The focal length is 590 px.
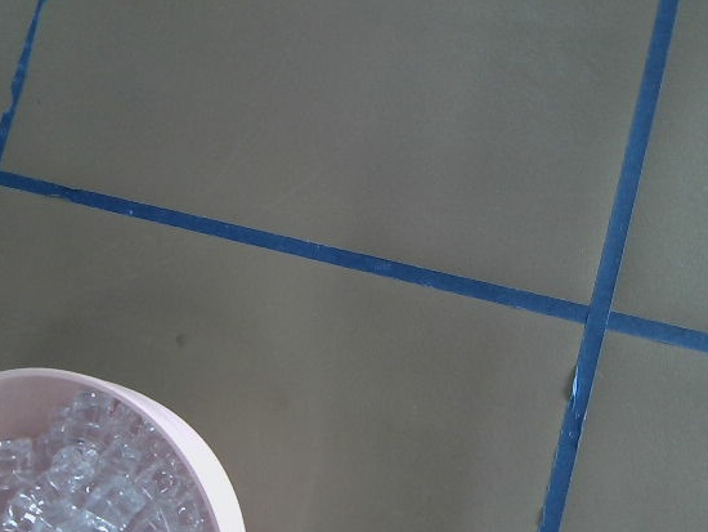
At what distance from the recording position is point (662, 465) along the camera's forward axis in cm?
31.0

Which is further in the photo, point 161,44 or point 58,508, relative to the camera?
point 161,44

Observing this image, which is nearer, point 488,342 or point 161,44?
point 488,342

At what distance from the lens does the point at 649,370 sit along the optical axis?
0.317 meters

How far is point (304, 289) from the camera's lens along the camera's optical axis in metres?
0.357

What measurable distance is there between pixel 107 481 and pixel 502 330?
231 mm

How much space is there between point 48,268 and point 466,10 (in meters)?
0.313

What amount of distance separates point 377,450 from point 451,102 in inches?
8.17

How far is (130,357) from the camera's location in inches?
14.63

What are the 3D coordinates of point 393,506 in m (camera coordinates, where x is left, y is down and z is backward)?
(-0.022, 0.135, -0.331)

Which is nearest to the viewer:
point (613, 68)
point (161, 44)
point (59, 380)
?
point (59, 380)

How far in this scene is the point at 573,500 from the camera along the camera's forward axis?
315 millimetres

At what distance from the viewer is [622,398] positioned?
0.318 m

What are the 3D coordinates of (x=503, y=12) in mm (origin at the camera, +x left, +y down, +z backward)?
(-89, -151, -358)

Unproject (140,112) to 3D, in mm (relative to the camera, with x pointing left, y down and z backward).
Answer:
(141, -102, -394)

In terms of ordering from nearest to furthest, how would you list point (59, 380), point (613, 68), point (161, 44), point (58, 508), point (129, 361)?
point (59, 380), point (58, 508), point (613, 68), point (129, 361), point (161, 44)

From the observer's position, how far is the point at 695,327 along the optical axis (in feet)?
1.038

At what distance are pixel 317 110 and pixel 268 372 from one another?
16.4cm

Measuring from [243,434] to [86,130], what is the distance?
228mm

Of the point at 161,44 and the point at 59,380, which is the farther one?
the point at 161,44

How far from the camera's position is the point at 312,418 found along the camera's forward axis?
1.136 feet

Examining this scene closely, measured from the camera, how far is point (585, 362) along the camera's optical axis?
12.74 inches

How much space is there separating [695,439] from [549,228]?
5.22 inches
